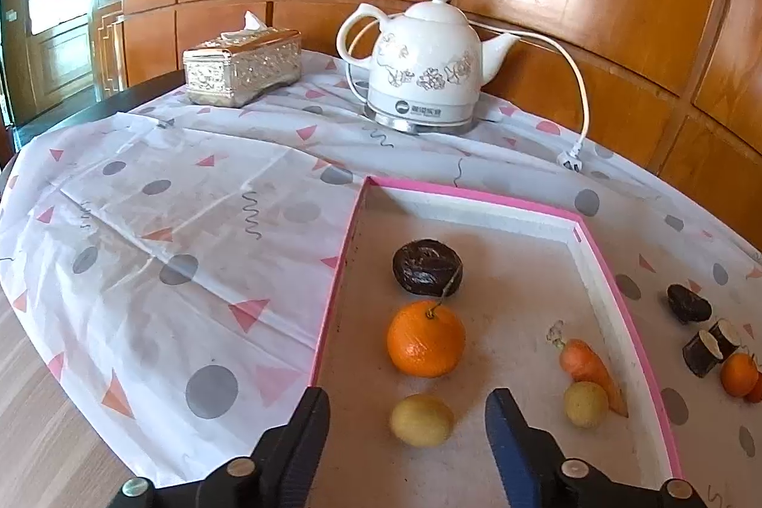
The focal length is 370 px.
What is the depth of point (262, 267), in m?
0.239
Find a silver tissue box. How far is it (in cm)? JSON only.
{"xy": [241, 66], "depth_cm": 41.7}
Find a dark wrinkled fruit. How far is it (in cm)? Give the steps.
Location: (427, 267)
Endpoints: (392, 262), (463, 273)
Size in pixels = √((463 - 392)² + (273 - 262)²) = 72 px
True size ≈ 4.5 cm
Distance from the camera = focal length · true size / size in pixels = 370 · 4.5 / 72 = 23.1 cm
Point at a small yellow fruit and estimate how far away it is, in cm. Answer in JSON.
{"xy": [585, 404], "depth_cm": 17.7}
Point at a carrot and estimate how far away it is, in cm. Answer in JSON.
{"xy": [589, 365], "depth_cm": 19.9}
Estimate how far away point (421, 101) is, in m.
0.407
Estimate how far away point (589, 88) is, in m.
0.436
